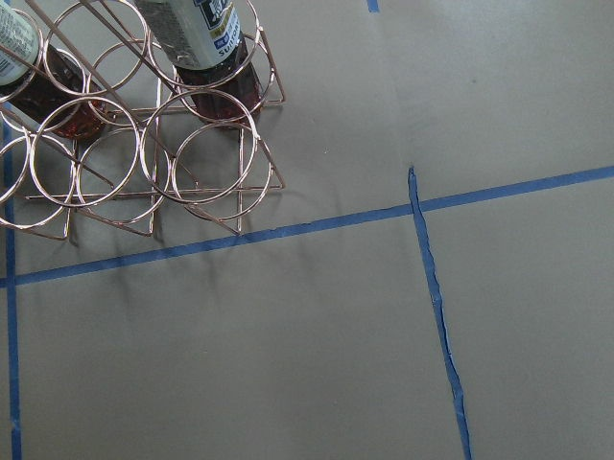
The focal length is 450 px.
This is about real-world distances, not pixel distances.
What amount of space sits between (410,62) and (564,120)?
0.15 meters

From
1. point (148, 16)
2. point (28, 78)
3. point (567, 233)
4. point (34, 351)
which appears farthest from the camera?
point (34, 351)

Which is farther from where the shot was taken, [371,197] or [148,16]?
[371,197]

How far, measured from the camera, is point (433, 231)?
0.40 meters

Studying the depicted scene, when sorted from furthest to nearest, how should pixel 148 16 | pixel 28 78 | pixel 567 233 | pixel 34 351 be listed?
1. pixel 34 351
2. pixel 567 233
3. pixel 28 78
4. pixel 148 16

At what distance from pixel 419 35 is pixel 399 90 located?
0.200 ft

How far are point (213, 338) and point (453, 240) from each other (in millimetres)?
234

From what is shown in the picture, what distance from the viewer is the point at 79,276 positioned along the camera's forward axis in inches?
17.06

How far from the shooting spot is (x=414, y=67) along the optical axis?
0.43 meters

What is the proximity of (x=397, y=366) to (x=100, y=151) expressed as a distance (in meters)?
0.36

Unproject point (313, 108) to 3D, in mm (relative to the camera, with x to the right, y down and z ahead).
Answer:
(6, -122, 438)

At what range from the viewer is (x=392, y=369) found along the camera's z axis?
15.15 inches

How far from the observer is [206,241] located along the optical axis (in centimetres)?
42.5

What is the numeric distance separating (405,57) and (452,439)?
1.151ft

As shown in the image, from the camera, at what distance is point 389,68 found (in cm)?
43.6

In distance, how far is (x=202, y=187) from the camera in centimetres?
43.5

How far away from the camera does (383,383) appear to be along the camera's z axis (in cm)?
38.4

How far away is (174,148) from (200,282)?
0.456ft

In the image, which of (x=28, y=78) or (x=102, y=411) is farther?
(x=102, y=411)

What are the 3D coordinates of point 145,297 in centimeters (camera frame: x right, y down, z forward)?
(-15.3, 6.1, 42.2)

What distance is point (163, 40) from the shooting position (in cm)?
30.9

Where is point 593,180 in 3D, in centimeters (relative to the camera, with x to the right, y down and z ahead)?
(25.3, -4.6, 39.4)

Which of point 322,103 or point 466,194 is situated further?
point 322,103
